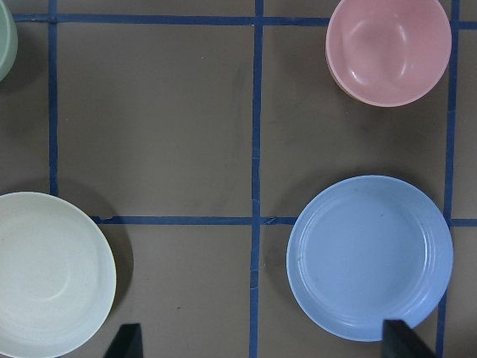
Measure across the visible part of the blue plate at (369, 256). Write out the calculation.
Real size ≈ 19.9 cm
Edge pixels: (290, 288), (447, 226)
Size in pixels = √((447 - 290)² + (288 - 226)²) = 169 px
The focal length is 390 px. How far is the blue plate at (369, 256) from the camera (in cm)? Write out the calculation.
Distance from the camera = focal length × real size / size in pixels = 390 × 19.9 / 169 = 45.9 cm
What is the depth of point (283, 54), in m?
0.47
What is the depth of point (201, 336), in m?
0.49
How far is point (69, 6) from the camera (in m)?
0.46
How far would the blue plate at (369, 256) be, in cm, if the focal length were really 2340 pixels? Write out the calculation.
Distance from the camera = focal length × real size / size in pixels = 2340 × 19.9 / 169 = 275.5 cm
